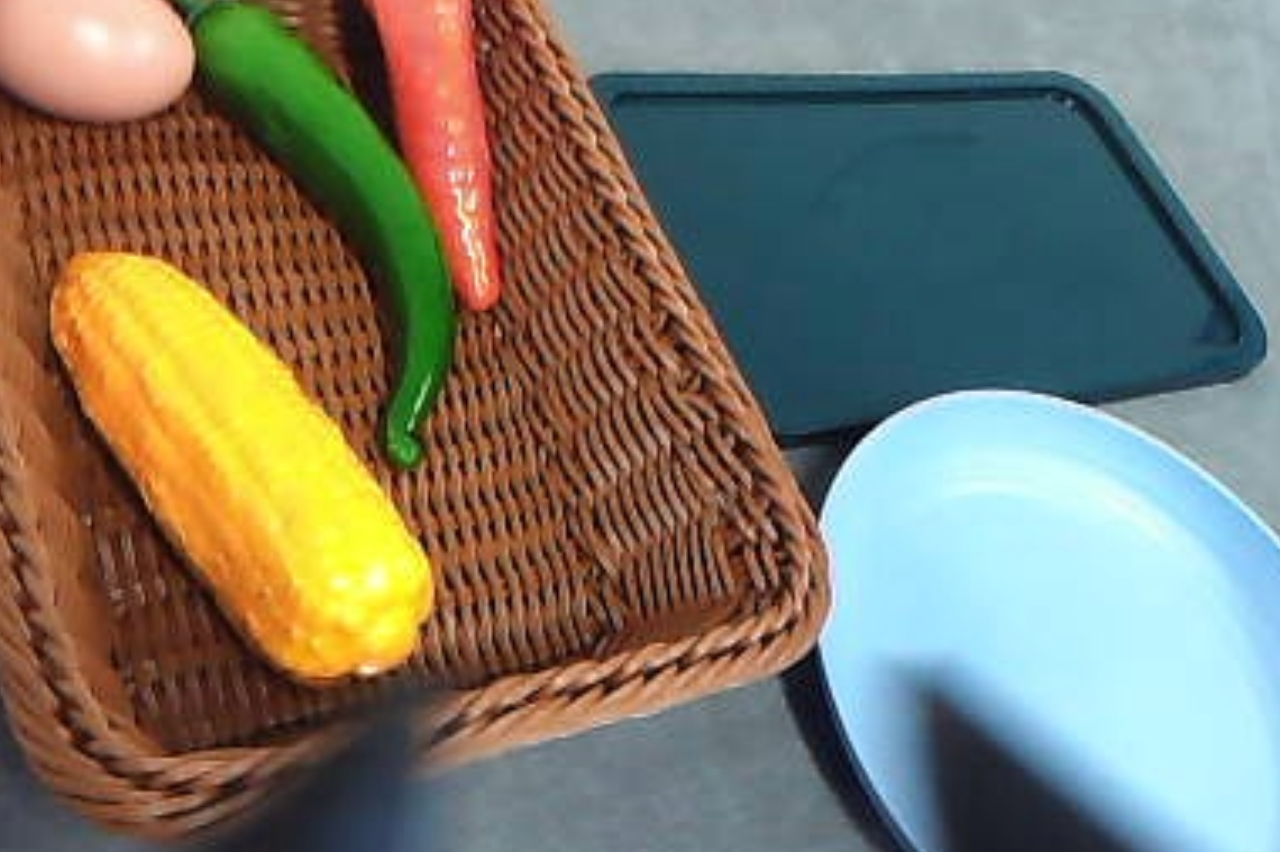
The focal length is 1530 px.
depth of the egg
=> Roughly 17.2 inches.
Edge to edge, how wide is the corn?
=> Roughly 1.8 inches.
So how far away from us is the carrot in this picture?
=> 18.4 inches.
Between the green pepper and the black tray, what's closest to the camera?
=> The green pepper, I think.
